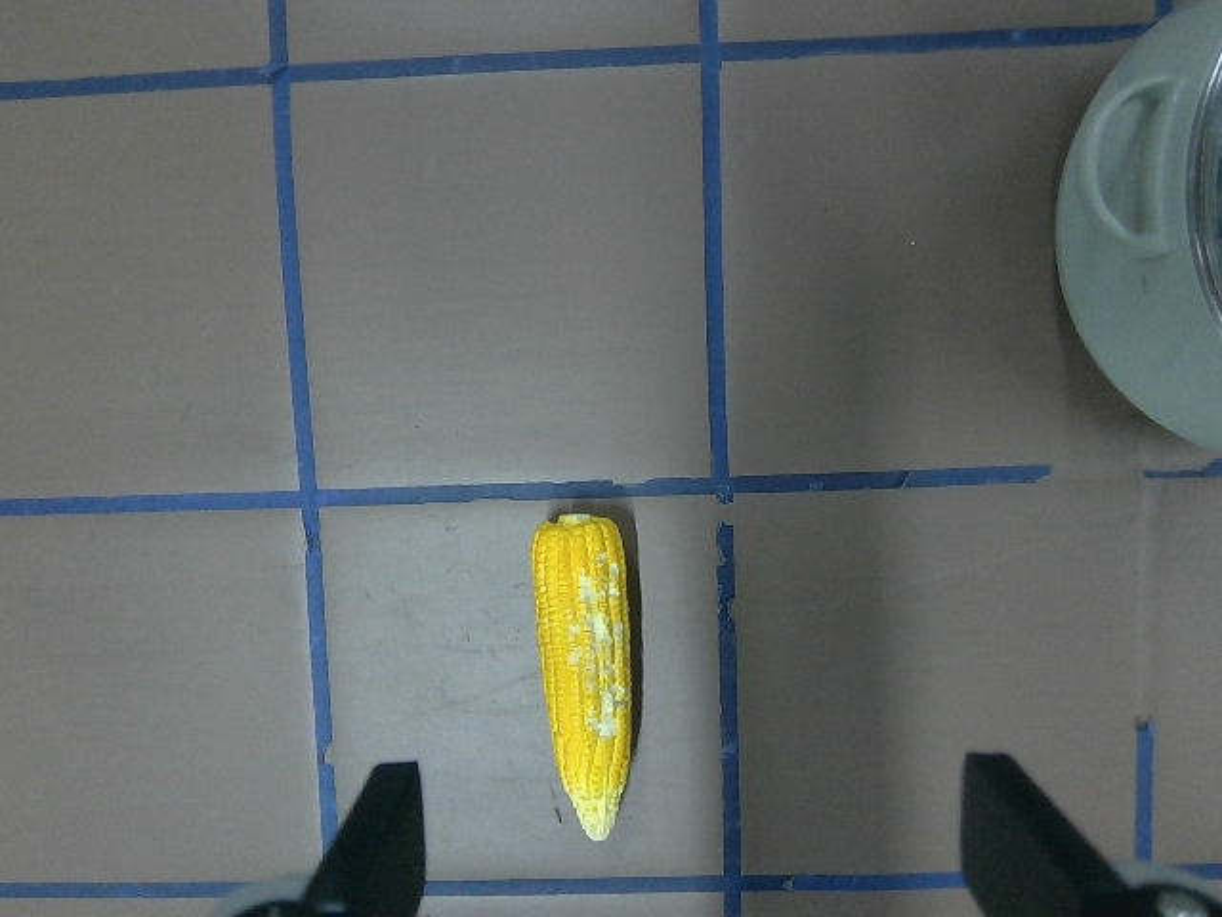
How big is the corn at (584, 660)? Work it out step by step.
Actual size ≈ 18.5 cm
Edge pixels: (576, 514), (596, 840)
Size in pixels = √((596 - 576)² + (840 - 514)²) = 327 px
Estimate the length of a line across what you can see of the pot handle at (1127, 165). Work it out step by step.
Actual size ≈ 6.7 cm
Edge pixels: (1123, 242), (1132, 82)
Size in pixels = √((1132 - 1123)² + (242 - 82)²) = 160 px
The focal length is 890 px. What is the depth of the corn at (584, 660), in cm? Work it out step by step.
Distance from the camera = focal length · actual size / size in pixels = 890 · 18.5 / 327 = 50.4 cm
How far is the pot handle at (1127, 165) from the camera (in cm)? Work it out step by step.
Distance from the camera = focal length · actual size / size in pixels = 890 · 6.7 / 160 = 37.3 cm
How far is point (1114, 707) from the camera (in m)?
0.512
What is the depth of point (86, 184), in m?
0.504
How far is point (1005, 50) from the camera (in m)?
0.481
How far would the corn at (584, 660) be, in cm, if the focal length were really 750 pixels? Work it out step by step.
Distance from the camera = focal length · actual size / size in pixels = 750 · 18.5 / 327 = 42.4 cm
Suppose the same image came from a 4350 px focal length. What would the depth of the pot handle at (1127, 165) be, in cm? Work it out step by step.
Distance from the camera = focal length · actual size / size in pixels = 4350 · 6.7 / 160 = 182.2 cm
